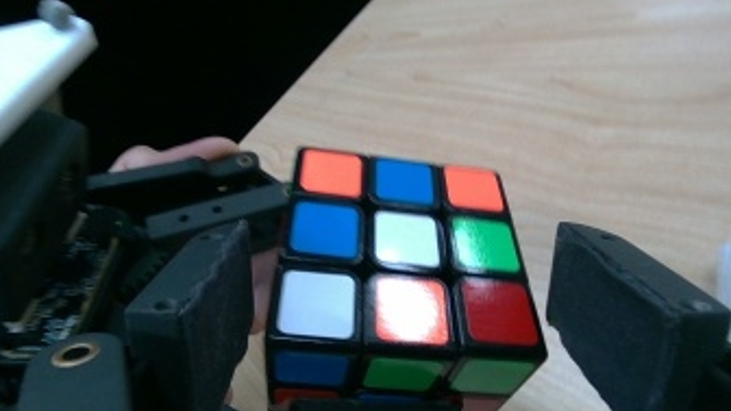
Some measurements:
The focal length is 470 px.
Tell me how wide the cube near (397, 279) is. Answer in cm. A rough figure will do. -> Approximately 5 cm.
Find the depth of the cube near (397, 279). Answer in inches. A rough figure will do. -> Approximately 4 in.
